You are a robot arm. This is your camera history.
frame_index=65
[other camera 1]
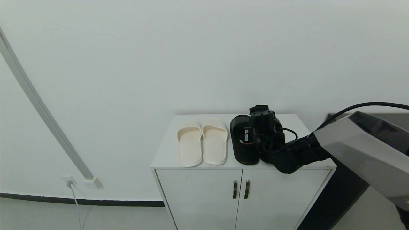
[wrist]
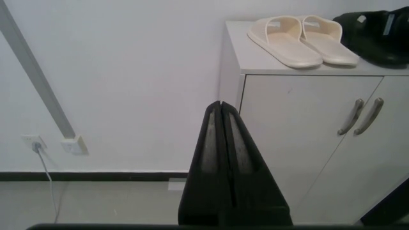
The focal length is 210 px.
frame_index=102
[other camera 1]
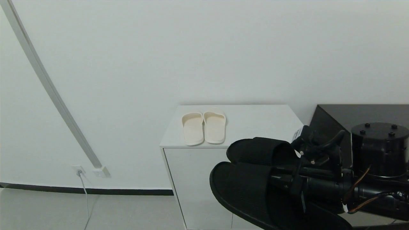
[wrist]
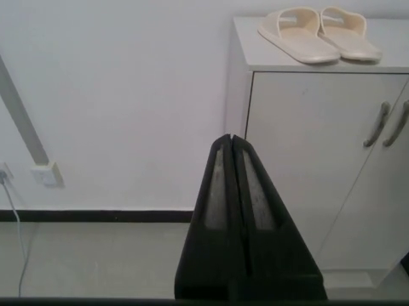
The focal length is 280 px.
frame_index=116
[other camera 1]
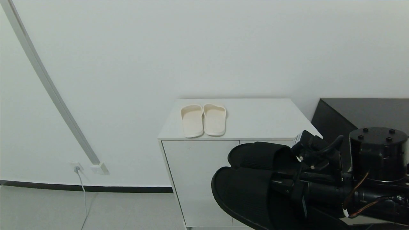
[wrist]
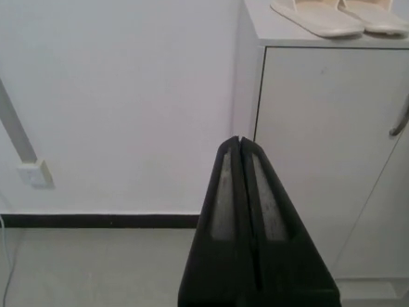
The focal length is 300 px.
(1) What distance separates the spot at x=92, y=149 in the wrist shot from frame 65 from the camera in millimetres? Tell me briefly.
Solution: Estimated at 736 mm.
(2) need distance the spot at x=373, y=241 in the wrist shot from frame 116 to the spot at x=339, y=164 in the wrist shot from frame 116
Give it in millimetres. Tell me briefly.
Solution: They're about 250 mm apart.
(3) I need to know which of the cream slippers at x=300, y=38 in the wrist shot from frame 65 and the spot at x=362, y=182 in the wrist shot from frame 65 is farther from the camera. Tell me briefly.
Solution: The spot at x=362, y=182 in the wrist shot from frame 65 is further.
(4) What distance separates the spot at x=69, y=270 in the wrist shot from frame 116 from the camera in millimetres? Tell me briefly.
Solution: Around 807 mm.
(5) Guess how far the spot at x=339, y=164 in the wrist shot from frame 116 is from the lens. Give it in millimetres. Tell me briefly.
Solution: Maybe 453 mm.
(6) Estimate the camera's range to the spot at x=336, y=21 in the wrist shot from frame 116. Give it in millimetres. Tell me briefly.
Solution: It's about 345 mm away.
